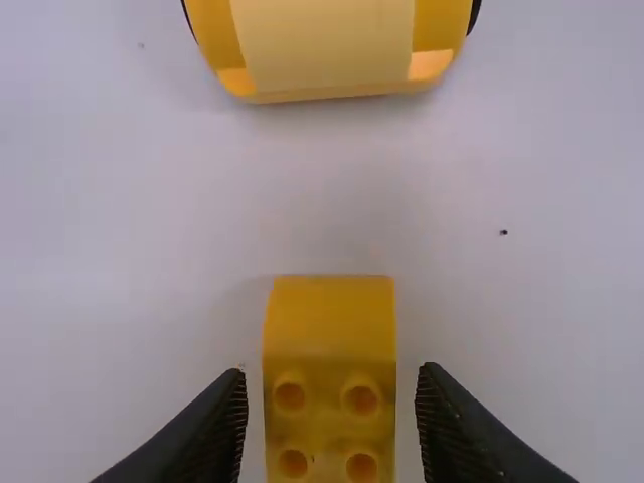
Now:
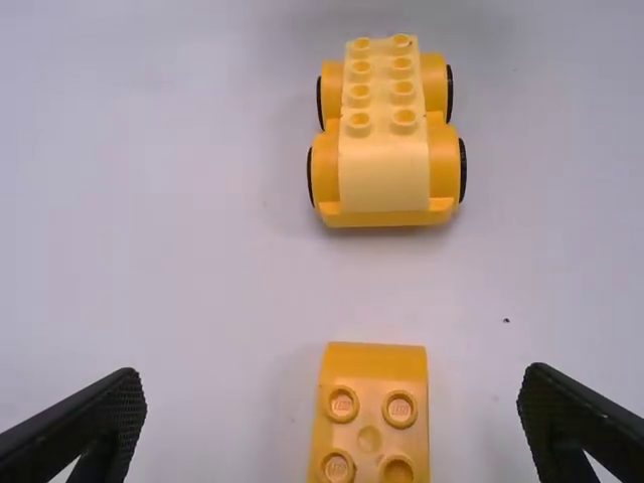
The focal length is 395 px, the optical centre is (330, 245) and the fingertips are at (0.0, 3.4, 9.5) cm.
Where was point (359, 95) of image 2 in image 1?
out of view
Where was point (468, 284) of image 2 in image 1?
[460, 178]
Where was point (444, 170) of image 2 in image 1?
[440, 5]
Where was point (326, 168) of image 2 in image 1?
[213, 8]
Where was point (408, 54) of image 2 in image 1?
out of view
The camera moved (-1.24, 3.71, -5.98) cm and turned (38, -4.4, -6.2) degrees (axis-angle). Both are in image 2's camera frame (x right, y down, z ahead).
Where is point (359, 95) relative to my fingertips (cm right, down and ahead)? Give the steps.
In image 1: out of view, so can't triangulate
Depth ≈ 15.4 cm
Right of the camera = (x − centre x) × depth ÷ focal length = (359 − 330) × 15.4 ÷ 395 = 1.1 cm
Down from the camera = (y − centre y) × depth ÷ focal length = (95 − 245) × 15.4 ÷ 395 = -5.8 cm
From the fingertips = (right, down, depth) − fingertips = (1.1, -5.8, 15.4) − (0.0, 3.4, 9.5) = (1.1, -9.2, 5.9) cm
Between the fingers? no
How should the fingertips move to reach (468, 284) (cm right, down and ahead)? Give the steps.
In image 1: (460, 178)
Lens distortion: small
Corrected for the turn = (460, 178) rotated by (-38, 4.4, 6.2) degrees = (508, 481)
Shift in y = 481 − 284 = 197 px
Pixels from centre = 481 − 245 = 236 px
Depth = (focal length × move down − pixels from centre × move ahead) ÷ shift = (395 × 3.71 − 236 × (-5.98)) ÷ 197 = (1465.45 − (-1411.28)) ÷ 197 = 2876.73 ÷ 197 = 14.6 cm
Right of the camera = (x − centre x) × depth ÷ focal length = (468 − 330) × 14.6 ÷ 395 = 5.1 cm
Down from the camera = (y − centre y) × depth ÷ focal length = (284 − 245) × 14.6 ÷ 395 = 1.4 cm
From the fingertips = (right, down, depth) − fingertips = (5.1, 1.4, 14.6) − (0.0, 3.4, 9.5) = (5.1, -2.0, 5.1) cm
Between the fingers? no
